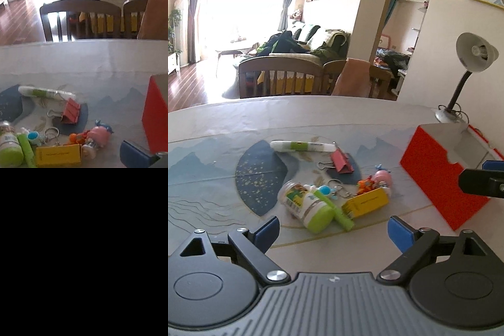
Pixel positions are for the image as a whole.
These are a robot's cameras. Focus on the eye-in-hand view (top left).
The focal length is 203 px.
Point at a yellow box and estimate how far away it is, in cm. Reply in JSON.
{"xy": [59, 154], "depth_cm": 30.0}
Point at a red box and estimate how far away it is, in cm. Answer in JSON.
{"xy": [161, 126], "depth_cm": 26.0}
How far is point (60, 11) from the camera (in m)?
1.018
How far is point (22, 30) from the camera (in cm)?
280.0
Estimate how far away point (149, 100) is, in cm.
30.9
